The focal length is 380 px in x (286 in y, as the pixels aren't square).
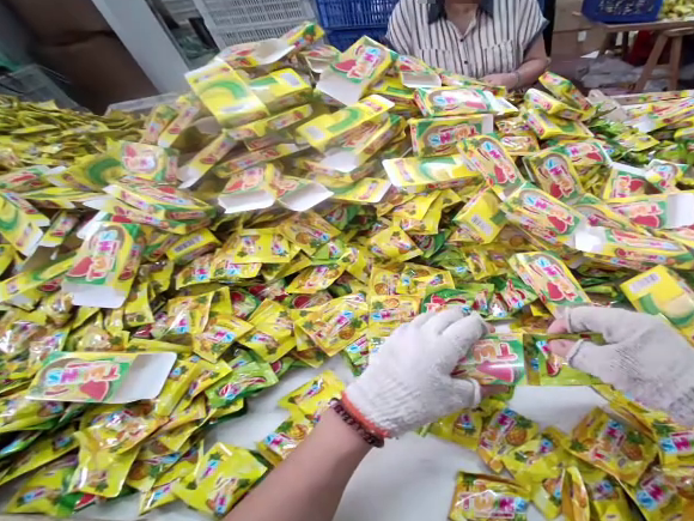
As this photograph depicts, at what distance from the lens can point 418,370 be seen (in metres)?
0.285

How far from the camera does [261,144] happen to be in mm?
503

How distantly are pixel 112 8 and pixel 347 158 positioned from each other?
7.291 ft

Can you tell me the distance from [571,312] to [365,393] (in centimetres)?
18.3

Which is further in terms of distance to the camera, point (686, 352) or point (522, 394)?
point (522, 394)

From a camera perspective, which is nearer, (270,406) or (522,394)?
(522,394)

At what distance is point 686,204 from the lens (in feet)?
1.271

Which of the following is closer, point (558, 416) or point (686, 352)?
point (686, 352)

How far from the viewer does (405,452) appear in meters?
0.337

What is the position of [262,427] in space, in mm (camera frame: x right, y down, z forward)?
(-77, 216, 401)

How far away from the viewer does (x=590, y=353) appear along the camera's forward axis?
24.4 cm

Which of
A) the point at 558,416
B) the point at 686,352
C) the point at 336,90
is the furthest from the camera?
the point at 336,90

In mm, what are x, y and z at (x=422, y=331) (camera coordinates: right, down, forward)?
(65, 80, 314)

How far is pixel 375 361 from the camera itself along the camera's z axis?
321 mm

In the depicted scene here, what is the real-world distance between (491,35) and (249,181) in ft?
3.192

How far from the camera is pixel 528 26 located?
36.21 inches

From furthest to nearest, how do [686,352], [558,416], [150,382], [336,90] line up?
1. [336,90]
2. [150,382]
3. [558,416]
4. [686,352]

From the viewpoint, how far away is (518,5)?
0.900 m

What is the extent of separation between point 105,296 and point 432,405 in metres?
0.380

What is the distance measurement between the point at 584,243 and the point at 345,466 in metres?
0.370

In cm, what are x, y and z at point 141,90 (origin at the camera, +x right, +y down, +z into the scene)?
(-148.5, -170.0, 321.0)

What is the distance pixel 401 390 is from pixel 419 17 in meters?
1.242

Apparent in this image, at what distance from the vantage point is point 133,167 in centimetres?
54.4
